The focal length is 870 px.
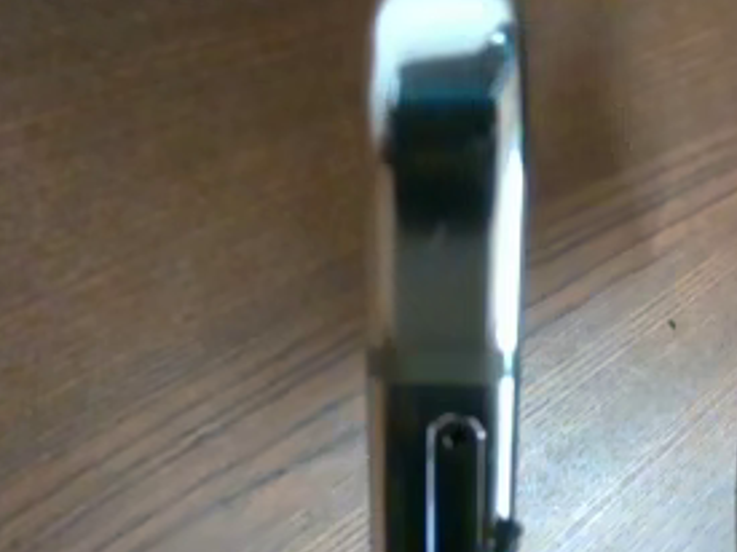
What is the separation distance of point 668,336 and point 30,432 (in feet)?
0.752

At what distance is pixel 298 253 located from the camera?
228mm

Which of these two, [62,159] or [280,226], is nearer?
[62,159]

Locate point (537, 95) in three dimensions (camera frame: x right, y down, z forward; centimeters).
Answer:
(5.6, -6.0, 28.6)

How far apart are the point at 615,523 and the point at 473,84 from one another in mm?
271

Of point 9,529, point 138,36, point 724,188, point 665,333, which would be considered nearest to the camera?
point 9,529

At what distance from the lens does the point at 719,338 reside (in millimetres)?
344

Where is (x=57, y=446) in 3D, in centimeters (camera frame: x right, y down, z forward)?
(-6.5, 3.6, 19.0)

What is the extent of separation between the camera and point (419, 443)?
6.5cm

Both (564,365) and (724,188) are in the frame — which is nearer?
(564,365)

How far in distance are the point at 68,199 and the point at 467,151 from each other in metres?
0.151

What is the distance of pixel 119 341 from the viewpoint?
199 millimetres

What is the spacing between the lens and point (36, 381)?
18.8cm

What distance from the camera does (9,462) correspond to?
0.604 feet

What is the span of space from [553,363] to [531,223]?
47mm

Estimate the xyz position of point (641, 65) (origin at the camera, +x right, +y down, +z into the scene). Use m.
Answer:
(0.103, -0.079, 0.321)

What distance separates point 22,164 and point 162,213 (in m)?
0.031

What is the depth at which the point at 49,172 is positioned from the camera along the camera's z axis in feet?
0.632

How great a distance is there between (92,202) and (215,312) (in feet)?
0.123

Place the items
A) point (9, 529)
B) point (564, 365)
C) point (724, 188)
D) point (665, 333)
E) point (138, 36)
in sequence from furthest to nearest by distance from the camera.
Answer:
point (724, 188) > point (665, 333) > point (564, 365) > point (138, 36) > point (9, 529)

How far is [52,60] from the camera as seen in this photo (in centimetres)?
19.5

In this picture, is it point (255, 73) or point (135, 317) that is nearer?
point (135, 317)

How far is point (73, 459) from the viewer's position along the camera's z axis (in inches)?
7.54
